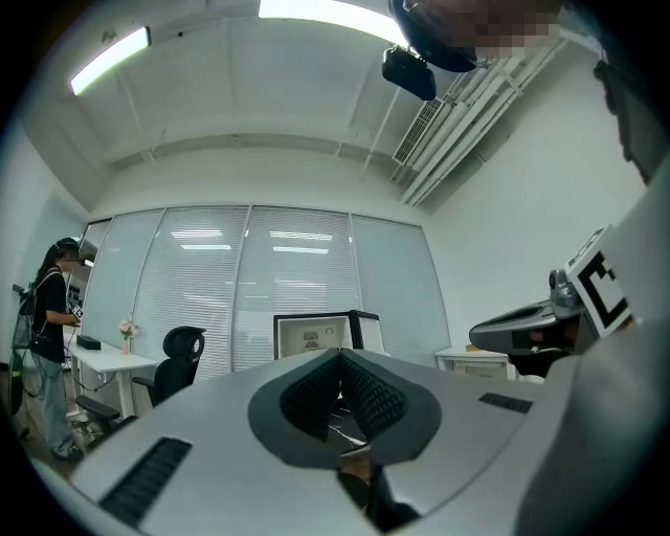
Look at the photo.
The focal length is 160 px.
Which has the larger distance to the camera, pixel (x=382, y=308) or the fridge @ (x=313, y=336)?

pixel (x=382, y=308)

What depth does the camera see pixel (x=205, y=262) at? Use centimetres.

121.8 centimetres

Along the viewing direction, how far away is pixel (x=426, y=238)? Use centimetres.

199.2 centimetres

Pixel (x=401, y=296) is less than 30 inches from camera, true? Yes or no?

no

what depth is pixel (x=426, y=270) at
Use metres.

1.808 metres

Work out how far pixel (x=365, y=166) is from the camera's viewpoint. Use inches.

73.8 inches

